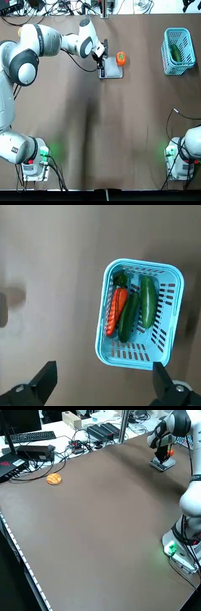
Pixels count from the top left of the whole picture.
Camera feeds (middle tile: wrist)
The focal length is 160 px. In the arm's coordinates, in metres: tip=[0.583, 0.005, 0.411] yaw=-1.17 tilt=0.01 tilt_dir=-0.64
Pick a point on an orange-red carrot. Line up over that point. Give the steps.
Orange-red carrot: pixel (115, 309)
Going straight down, the gripper lands at: (111, 310)
Error right in the image ~ 0.013 m
Error up in the image ~ 0.002 m
Image right, in the arm's axes = (cos(yaw), sin(yaw)) = (cos(-1.17), sin(-1.17)) = (0.390, -0.921)
Image up, in the arm's axes = (-sin(yaw), cos(yaw)) = (0.921, 0.390)
Move = error right * image right + error up * image up = 0.013 * (0.390, -0.921) + 0.002 * (0.921, 0.390) = (0.007, -0.011) m
Goal = tip + move = (0.583, 0.005) + (0.007, -0.011) = (0.590, -0.006) m
Length of the move = sqrt(0.007**2 + (-0.011)**2) = 0.013 m
Lined up before the move (within 0.02 m)? 0.013 < 0.02, so yes
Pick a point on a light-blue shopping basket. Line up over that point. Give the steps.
Light-blue shopping basket: pixel (130, 353)
Going straight down, the gripper lands at: (111, 310)
Error right in the image ~ 0.057 m
Error up in the image ~ -0.124 m
Image right, in the arm's axes = (cos(yaw), sin(yaw)) = (cos(-1.17), sin(-1.17)) = (0.390, -0.921)
Image up, in the arm's axes = (-sin(yaw), cos(yaw)) = (0.921, 0.390)
Move = error right * image right + error up * image up = 0.057 * (0.390, -0.921) + (-0.124) * (0.921, 0.390) = (-0.092, -0.101) m
Goal = tip + move = (0.583, 0.005) + (-0.092, -0.101) = (0.491, -0.096) m
Length of the move = sqrt((-0.092)**2 + (-0.101)**2) = 0.137 m
Lined up before the move (within 0.02 m)? 0.137 >= 0.02, so no
